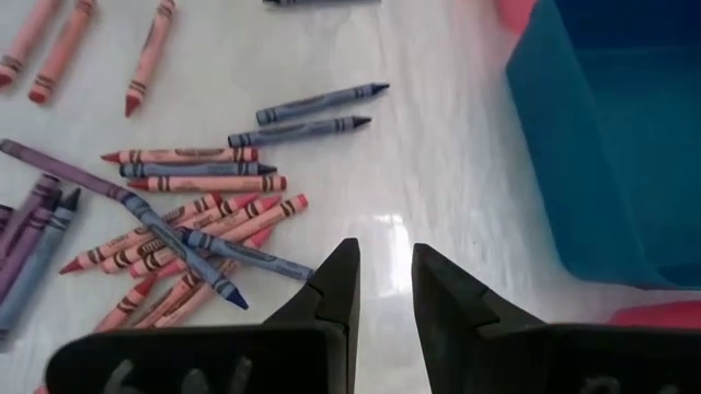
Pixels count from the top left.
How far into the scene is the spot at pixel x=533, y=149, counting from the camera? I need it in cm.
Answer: 23.8 cm
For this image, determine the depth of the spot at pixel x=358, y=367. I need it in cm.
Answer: 18.7 cm
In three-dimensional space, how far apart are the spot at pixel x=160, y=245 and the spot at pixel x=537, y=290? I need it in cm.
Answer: 22.1 cm
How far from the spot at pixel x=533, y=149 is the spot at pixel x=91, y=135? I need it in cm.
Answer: 28.0 cm
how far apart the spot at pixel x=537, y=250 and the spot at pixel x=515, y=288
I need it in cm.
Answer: 3.0 cm
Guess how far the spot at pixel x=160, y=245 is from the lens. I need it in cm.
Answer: 19.6 cm
